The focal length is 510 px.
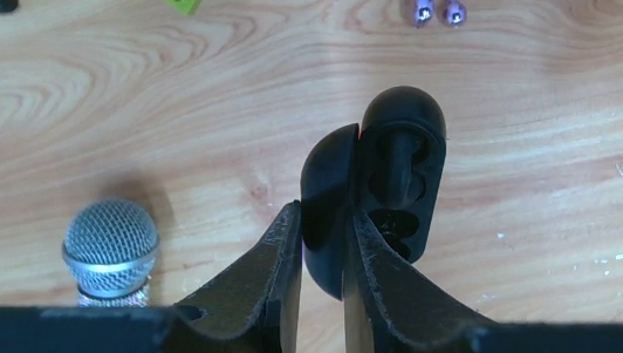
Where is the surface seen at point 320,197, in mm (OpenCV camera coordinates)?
(2, 5, 135)

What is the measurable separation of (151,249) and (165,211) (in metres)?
0.031

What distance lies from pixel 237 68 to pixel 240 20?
0.086 ft

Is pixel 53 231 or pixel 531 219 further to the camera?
pixel 53 231

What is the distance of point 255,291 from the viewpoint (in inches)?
3.38

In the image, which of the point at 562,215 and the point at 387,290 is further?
the point at 562,215

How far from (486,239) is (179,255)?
18.6cm

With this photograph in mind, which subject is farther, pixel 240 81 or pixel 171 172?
pixel 171 172

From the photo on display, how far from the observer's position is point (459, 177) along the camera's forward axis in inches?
11.14

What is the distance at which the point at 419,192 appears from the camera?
0.482ft

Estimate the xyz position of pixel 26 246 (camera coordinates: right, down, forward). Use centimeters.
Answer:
(-18.5, 4.5, 33.4)

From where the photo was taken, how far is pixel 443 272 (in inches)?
11.85

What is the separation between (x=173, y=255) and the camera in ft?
1.056

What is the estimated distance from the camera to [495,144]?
27.5 cm

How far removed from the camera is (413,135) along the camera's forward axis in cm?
14.0

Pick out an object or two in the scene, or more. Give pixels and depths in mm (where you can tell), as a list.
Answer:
- open black charging case (402,141): 139 mm
- tabletop (583,317)

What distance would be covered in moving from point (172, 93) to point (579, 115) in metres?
0.224

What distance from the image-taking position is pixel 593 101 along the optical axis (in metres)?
0.261
